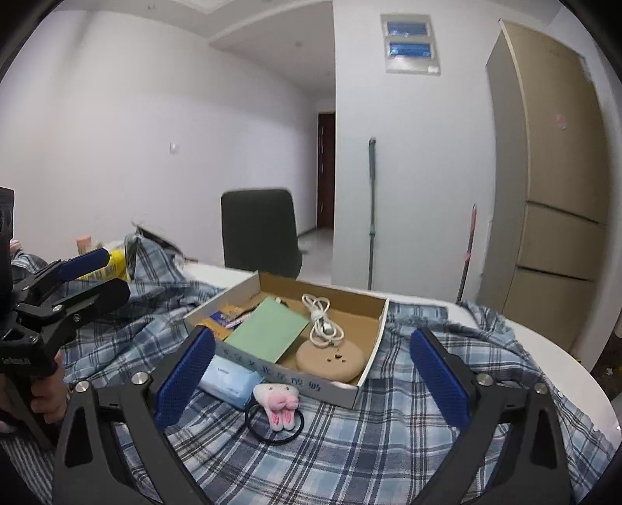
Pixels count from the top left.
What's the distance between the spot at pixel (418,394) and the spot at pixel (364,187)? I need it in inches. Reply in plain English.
The distance from the spot at pixel (418,394) to the spot at pixel (364,187) is 49.8 inches.

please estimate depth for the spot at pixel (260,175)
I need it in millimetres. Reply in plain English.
The estimated depth of the spot at pixel (260,175) from the camera is 2722 millimetres.

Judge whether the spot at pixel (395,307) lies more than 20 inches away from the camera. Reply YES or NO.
NO.

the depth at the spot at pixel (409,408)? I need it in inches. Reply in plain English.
Seen from the camera, the spot at pixel (409,408) lies at a depth of 7.9 inches.

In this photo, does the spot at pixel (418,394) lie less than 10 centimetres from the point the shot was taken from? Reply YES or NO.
NO.

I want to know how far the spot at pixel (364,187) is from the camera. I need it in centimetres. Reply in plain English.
Seen from the camera, the spot at pixel (364,187) lies at a depth of 132.7 centimetres.

